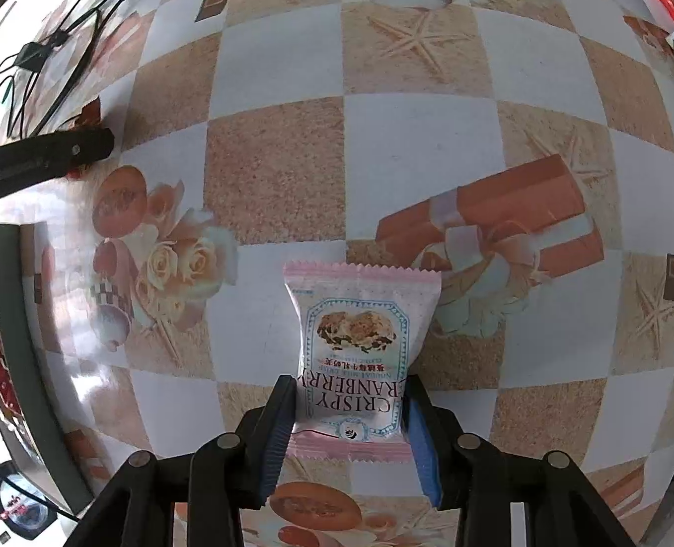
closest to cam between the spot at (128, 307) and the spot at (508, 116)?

The spot at (508, 116).

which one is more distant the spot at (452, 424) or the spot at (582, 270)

The spot at (582, 270).

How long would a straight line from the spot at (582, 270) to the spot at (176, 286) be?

About 19.1 centimeters.

